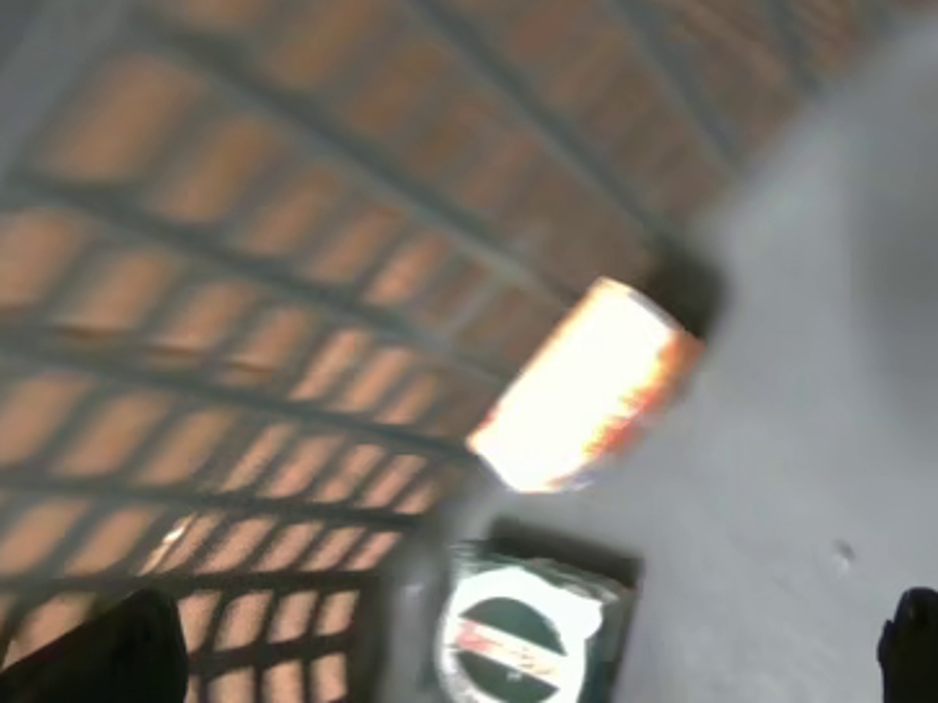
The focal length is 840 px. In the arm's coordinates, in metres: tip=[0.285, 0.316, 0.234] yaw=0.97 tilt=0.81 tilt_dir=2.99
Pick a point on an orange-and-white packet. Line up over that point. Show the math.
Orange-and-white packet: at (608, 368)
Going straight down, the gripper lands at: (783, 591)
Offset right in the picture ≈ -0.043 m
Offset up in the picture ≈ 0.070 m
Picture right, in the arm's axes = (cos(yaw), sin(yaw)) = (cos(0.97), sin(0.97)) = (0.565, 0.825)
Picture up, in the arm's axes = (-sin(yaw), cos(yaw)) = (-0.825, 0.565)
Move = offset right × picture right + offset up × picture up = -0.043 × (0.565, 0.825) + 0.070 × (-0.825, 0.565) = (-0.082, 0.004) m
New position = tip + move = (0.285, 0.316) + (-0.082, 0.004) = (0.203, 0.320) m
Distance to move = √((-0.082)² + 0.004²) = 0.082 m
Lined up before moving (within 0.02 m)? 0.082 ≥ 0.02, so no
